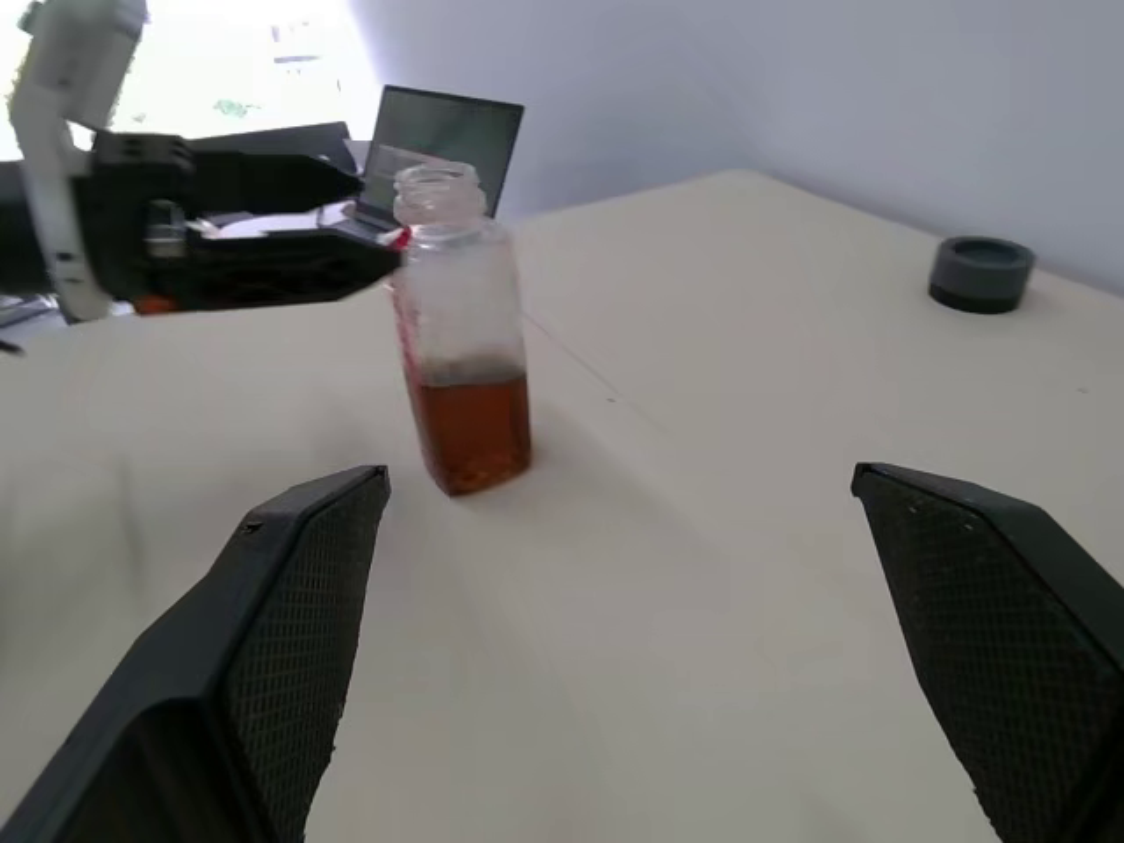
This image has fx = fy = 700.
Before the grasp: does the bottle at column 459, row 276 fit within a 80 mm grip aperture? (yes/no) yes
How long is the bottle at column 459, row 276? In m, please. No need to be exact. 0.16 m
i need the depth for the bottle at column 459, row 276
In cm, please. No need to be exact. 32 cm
